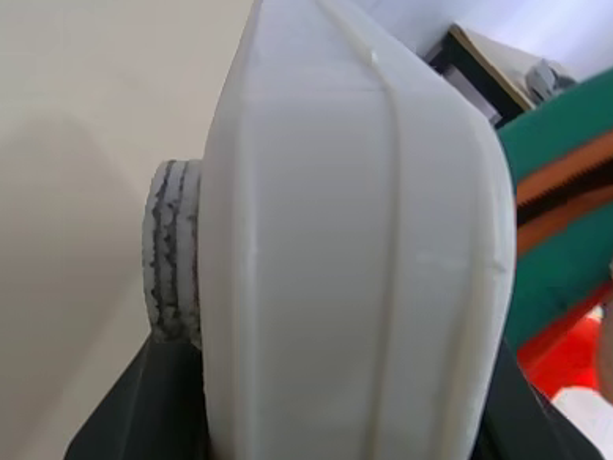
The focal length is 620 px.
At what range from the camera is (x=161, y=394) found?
0.065 metres

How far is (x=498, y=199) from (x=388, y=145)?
1.1 centimetres

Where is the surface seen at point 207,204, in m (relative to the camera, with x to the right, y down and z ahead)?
(-0.010, -0.002, 0.060)

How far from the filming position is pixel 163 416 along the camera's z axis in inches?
2.44

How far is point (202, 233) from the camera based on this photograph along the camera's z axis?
6.0 centimetres

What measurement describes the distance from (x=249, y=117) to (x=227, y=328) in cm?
2.0

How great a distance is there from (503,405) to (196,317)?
0.110 feet

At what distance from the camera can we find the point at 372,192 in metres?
0.057

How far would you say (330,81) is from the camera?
6.7cm

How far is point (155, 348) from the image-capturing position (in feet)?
0.237

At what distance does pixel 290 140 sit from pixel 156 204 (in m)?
0.019

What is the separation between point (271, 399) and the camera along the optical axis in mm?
56

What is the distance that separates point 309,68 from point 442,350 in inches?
1.36

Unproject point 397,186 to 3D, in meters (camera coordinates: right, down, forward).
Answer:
(0.008, -0.004, 0.058)

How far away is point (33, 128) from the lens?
0.968 ft

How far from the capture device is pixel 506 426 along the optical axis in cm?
6.2

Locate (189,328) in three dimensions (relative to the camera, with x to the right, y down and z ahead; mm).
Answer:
(-13, 11, 68)

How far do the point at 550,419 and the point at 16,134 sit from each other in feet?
0.923
